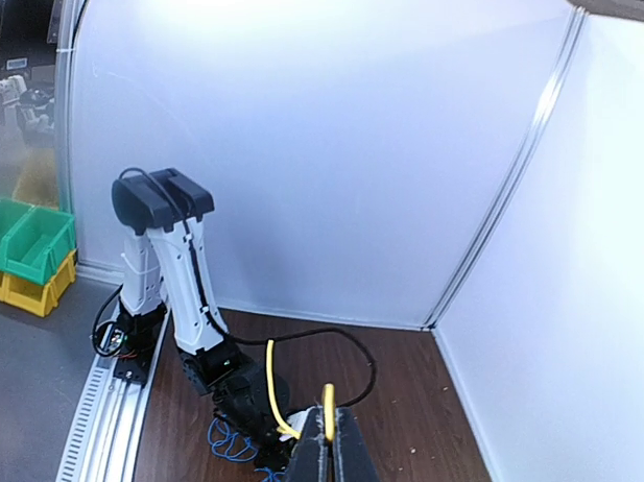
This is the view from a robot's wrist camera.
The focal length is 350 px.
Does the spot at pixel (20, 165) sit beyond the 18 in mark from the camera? Yes
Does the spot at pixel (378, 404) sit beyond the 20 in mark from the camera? Yes
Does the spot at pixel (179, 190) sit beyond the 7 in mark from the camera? Yes
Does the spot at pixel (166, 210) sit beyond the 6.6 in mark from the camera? Yes
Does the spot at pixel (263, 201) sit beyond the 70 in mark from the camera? No
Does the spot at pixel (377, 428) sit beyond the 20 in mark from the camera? Yes
